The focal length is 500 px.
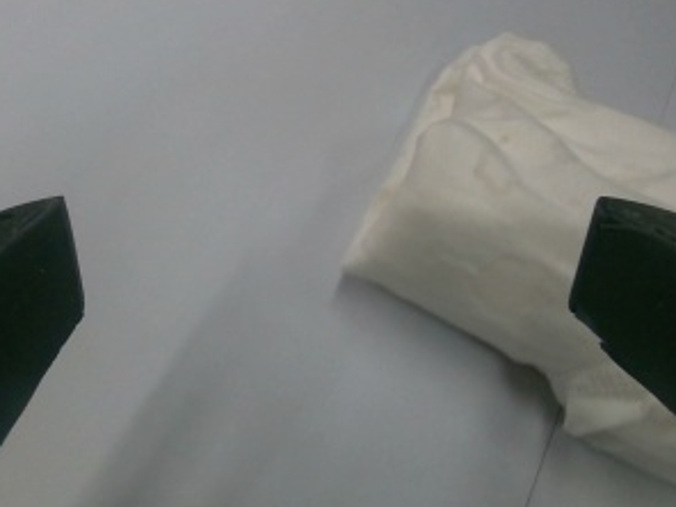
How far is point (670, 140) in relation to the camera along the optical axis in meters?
0.173

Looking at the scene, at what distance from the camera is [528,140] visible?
0.483 feet

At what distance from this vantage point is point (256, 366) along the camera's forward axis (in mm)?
142

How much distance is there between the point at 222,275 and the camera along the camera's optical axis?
0.501 ft

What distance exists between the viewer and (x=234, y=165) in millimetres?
175

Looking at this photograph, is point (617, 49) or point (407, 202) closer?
point (407, 202)

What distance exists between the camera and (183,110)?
182mm

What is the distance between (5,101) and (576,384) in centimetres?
20.9

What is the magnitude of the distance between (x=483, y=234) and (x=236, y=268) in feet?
0.242

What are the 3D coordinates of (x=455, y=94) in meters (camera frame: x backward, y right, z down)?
(-0.201, 0.046, -0.063)

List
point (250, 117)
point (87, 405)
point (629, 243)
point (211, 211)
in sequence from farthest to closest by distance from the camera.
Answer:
point (250, 117), point (211, 211), point (87, 405), point (629, 243)

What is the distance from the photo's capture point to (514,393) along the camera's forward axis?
0.502ft

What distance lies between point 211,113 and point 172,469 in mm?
125

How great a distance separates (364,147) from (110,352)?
0.114m

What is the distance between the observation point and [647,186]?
0.153 metres

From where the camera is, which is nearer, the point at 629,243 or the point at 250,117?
the point at 629,243

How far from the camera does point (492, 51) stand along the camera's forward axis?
0.203m

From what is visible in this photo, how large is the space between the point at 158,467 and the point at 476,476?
0.087 m

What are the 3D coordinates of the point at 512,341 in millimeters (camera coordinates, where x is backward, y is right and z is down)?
(-144, 49, 25)

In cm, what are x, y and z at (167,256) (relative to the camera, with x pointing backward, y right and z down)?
(-15.1, -5.3, 0.1)

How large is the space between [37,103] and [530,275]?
17.3 cm

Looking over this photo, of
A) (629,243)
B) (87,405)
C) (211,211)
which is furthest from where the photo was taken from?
(211,211)

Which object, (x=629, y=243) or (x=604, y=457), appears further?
(x=604, y=457)
